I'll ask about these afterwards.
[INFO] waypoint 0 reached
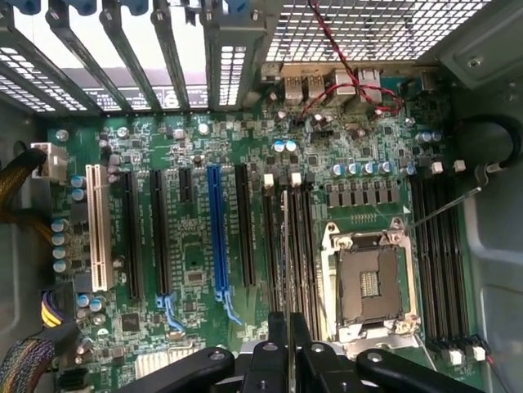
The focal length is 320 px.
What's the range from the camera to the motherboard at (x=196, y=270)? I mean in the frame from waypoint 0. 0.238 meters
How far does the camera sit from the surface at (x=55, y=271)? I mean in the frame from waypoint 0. 0.215 meters
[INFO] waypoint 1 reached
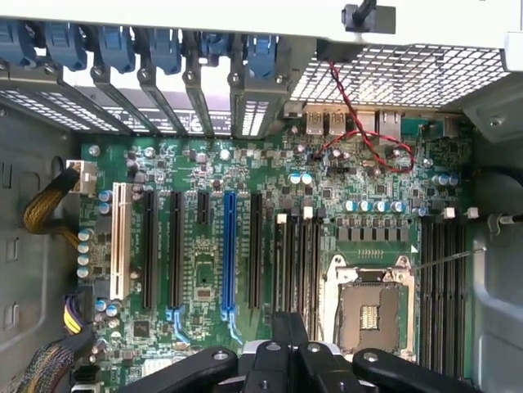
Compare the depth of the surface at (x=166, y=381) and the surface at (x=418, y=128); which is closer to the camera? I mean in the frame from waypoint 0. The surface at (x=166, y=381)
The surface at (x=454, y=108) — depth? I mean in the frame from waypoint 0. 0.274 meters
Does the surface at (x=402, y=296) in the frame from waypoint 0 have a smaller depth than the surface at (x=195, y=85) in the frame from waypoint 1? No
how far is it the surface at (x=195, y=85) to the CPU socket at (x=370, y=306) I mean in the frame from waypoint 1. 0.217 meters
